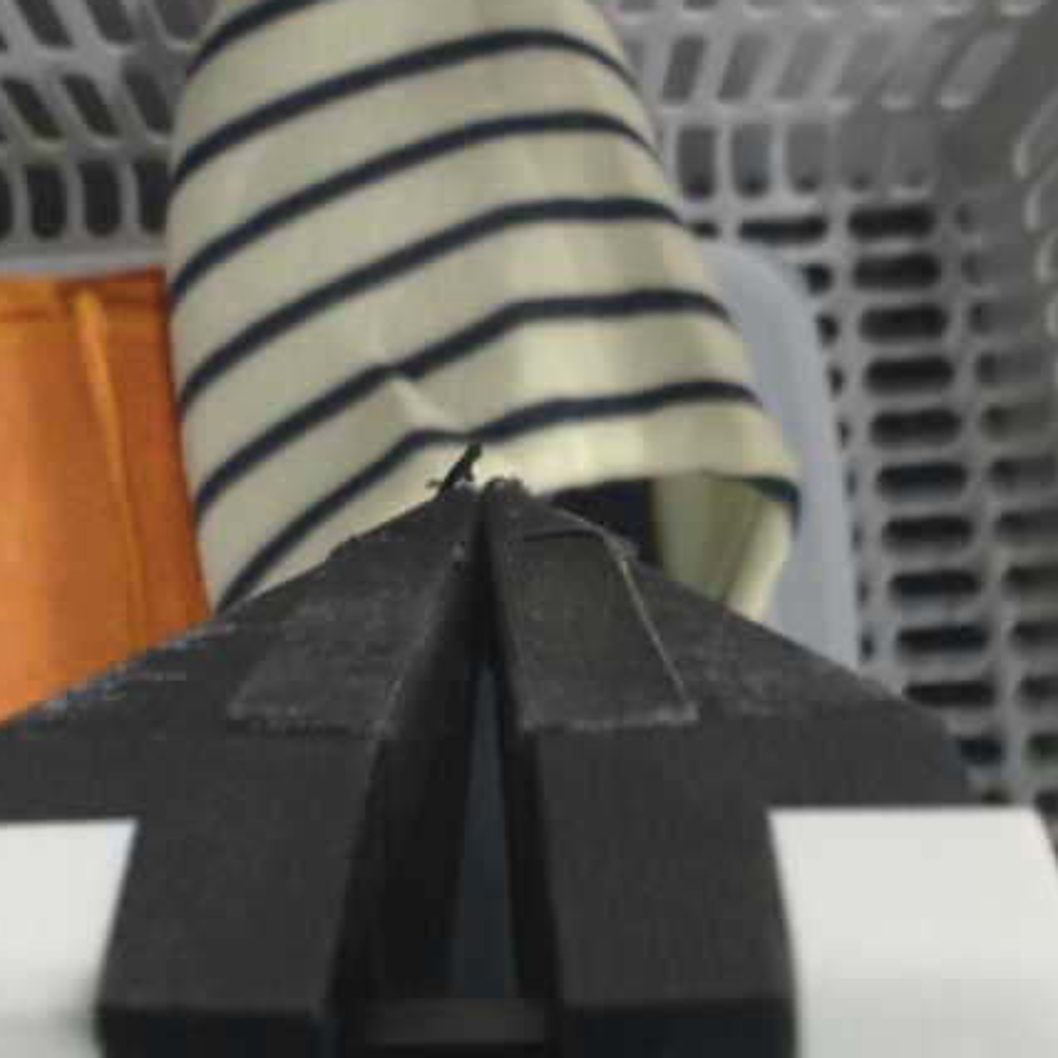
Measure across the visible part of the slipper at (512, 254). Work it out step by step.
Physical span ≈ 10.5 cm
Edges: (164, 244), (703, 261)
Span in the image = √((703 - 164)² + (261 - 244)²) = 539 px
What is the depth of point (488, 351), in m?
0.27
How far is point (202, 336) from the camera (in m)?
0.30
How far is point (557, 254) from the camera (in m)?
0.28
